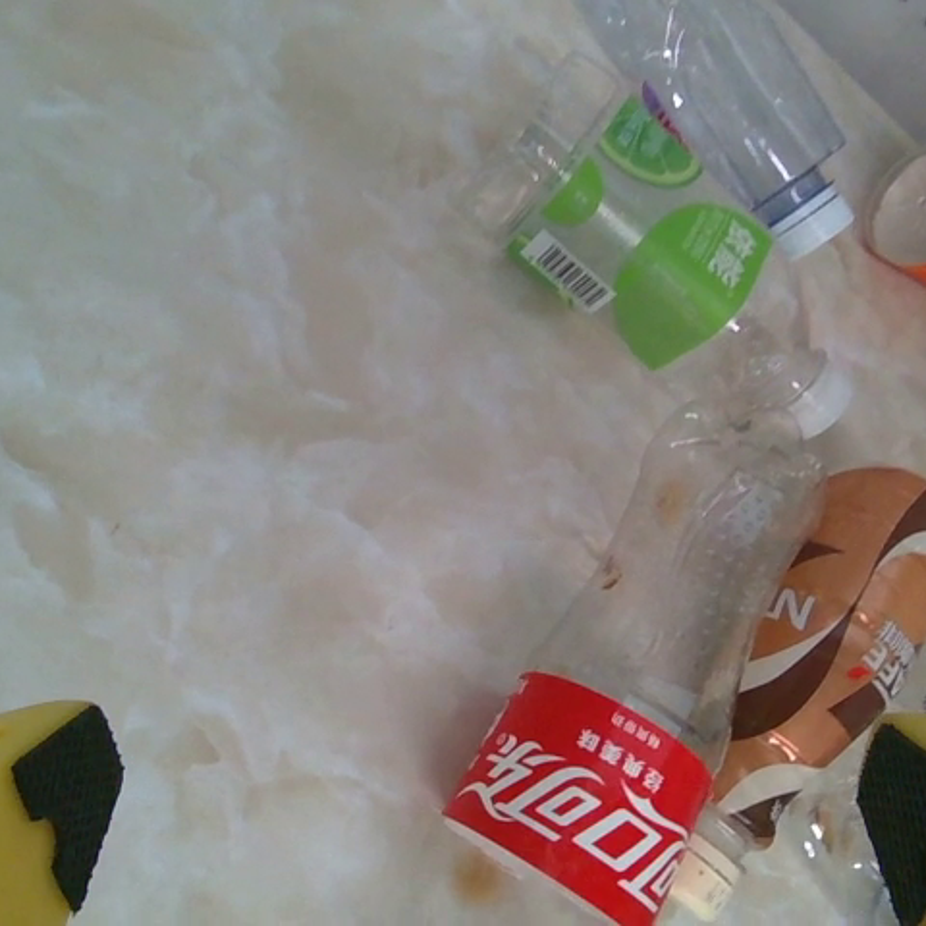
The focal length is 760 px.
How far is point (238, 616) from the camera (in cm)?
21.6
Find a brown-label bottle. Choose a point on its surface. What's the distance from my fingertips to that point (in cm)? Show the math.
Where the fingertips would meet: pixel (487, 746), depth ~ 9.4 cm
Brown-label bottle: pixel (851, 616), depth ~ 24.5 cm
Forward = object depth - fingertip depth = 24.5 - 9.4 = 15.1 cm
Right of the fingertips ~ 11.9 cm
Down from the fingertips ~ 1.3 cm
Distance = sqrt(forward**2 + right**2 + down**2) = sqrt(15.1**2 + 11.9**2 + 1.3**2) = 19.3 cm
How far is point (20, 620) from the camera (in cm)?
19.3
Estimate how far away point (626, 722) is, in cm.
19.6
